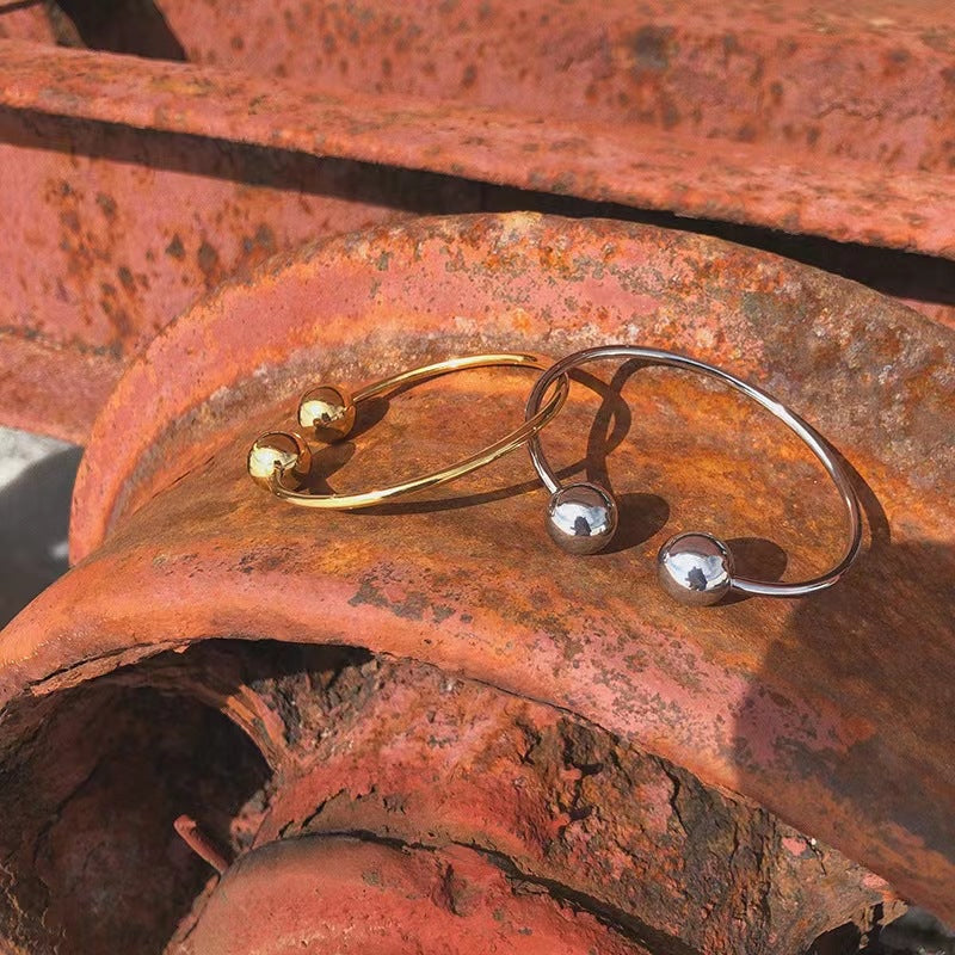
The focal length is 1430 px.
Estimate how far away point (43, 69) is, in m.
0.327
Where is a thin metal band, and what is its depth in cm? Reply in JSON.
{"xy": [749, 393], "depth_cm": 28.0}
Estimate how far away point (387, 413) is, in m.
0.296
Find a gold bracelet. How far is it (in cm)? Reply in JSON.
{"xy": [339, 423], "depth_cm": 28.6}
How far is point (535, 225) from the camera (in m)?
0.296
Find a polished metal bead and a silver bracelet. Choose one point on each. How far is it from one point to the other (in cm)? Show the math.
Polished metal bead: at (695, 568), depth ≈ 24.2 cm
Silver bracelet: at (687, 550), depth ≈ 24.3 cm
Difference across the image ≈ 0.3 cm
Depth difference = 24.3 − 24.2 = 0.1 cm
Straight-line distance = √(difference across the image² + depth difference²) = √(0.3² + 0.1²) = 0.3 cm
